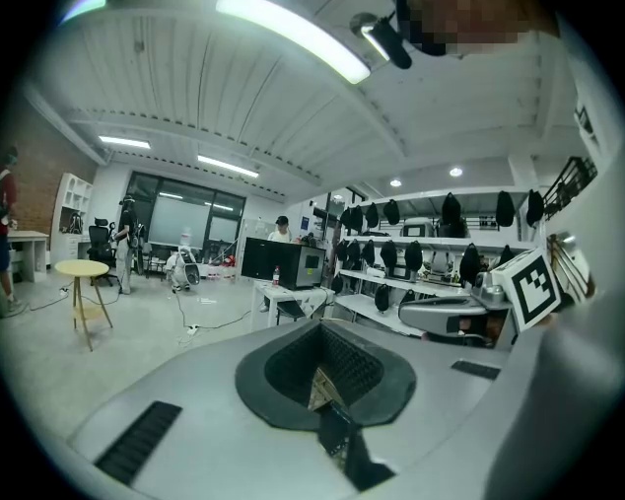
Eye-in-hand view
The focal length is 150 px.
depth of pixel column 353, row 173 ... 2626mm
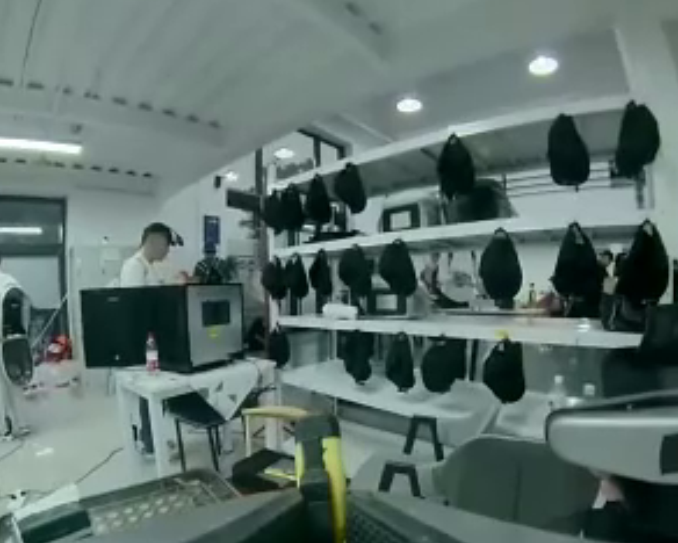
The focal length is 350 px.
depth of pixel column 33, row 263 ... 3616mm
